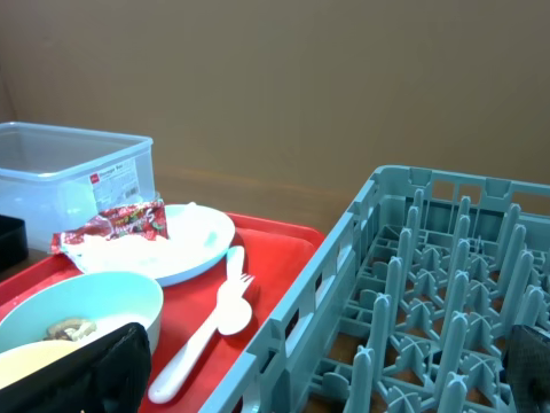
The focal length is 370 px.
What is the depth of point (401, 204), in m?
0.503
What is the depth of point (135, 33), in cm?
67.3
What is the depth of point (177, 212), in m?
0.530
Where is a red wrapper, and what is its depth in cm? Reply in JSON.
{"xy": [139, 218], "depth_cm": 44.4}
